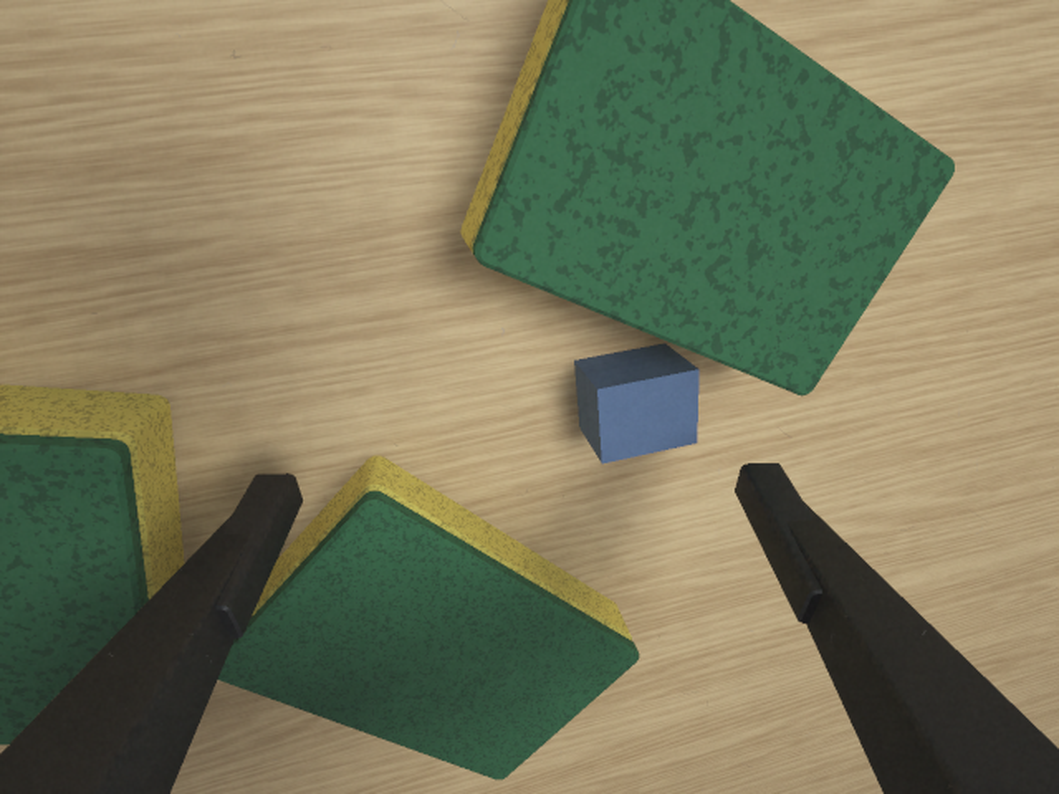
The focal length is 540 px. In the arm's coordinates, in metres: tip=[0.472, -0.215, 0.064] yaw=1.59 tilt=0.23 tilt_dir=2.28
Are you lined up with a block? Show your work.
Block: at (637, 402)
Spot straight below the gripper: (499, 422)
Error right in the picture ≈ 0.034 m
Error up in the picture ≈ 0.012 m
Picture right, in the arm's axes = (cos(yaw), sin(yaw)) = (cos(1.59), sin(1.59)) = (-0.019, 1.000)
Picture up, in the arm's axes = (-sin(yaw), cos(yaw)) = (-1.000, -0.019)
Move = error right × picture right + error up × picture up = 0.034 × (-0.019, 1.000) + 0.012 × (-1.000, -0.019) = (-0.013, 0.034) m
Goal = tip + move = (0.472, -0.215) + (-0.013, 0.034) = (0.459, -0.181) m
Length of the move = √((-0.013)² + 0.034²) = 0.036 m
Lined up (within 0.02 m)? 0.036 ≥ 0.02, so no
